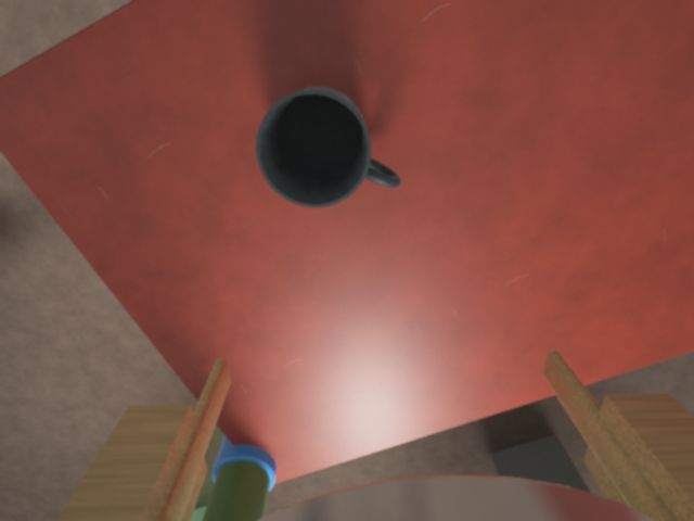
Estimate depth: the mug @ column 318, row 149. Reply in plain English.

Looks like 398mm.

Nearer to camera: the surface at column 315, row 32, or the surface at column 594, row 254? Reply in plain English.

The surface at column 315, row 32 is in front.

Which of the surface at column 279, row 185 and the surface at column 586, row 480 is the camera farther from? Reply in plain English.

The more distant is the surface at column 586, row 480.

